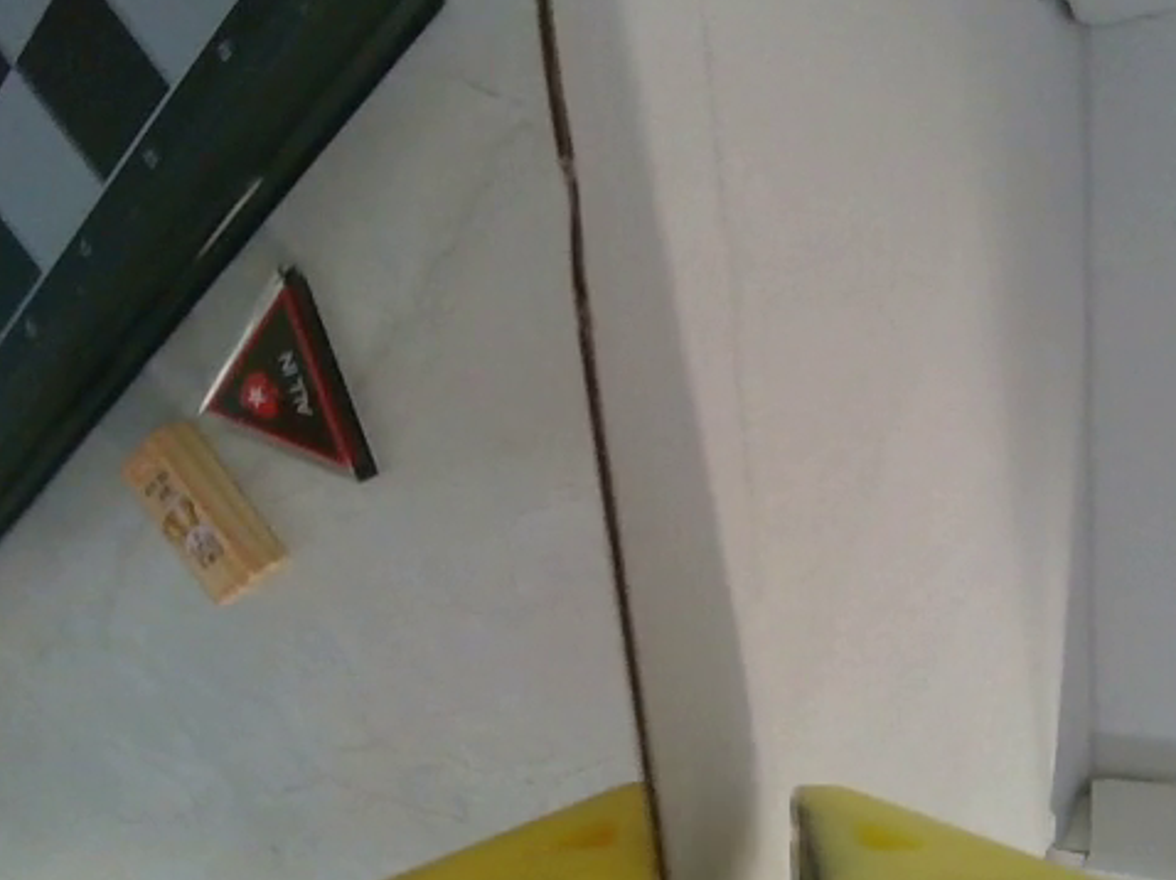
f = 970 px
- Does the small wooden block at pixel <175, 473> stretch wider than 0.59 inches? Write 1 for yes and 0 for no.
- 1
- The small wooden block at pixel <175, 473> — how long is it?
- 6.1 centimetres
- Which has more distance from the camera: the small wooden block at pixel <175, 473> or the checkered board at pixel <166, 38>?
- the small wooden block
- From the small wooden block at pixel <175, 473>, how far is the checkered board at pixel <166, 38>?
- 14.5 centimetres
